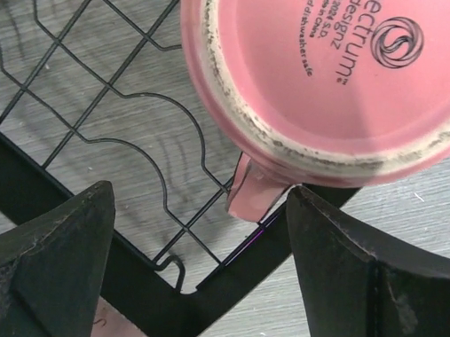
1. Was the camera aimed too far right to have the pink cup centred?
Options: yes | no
no
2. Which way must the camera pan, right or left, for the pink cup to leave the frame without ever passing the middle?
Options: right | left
left
